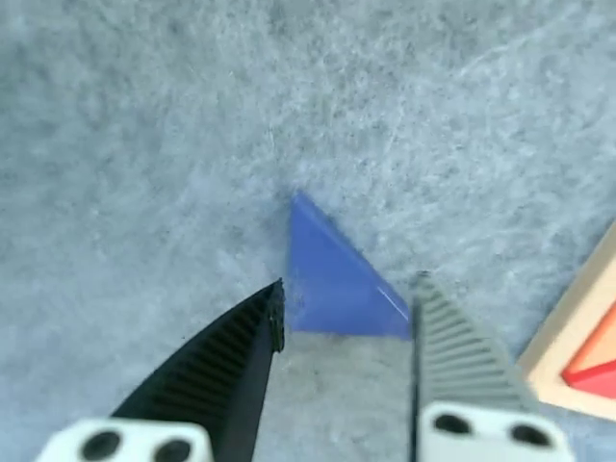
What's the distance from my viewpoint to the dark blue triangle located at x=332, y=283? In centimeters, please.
14.0 cm
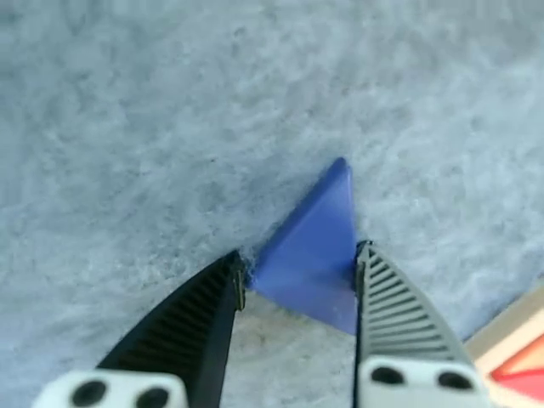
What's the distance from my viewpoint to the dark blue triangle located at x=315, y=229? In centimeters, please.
10.9 cm
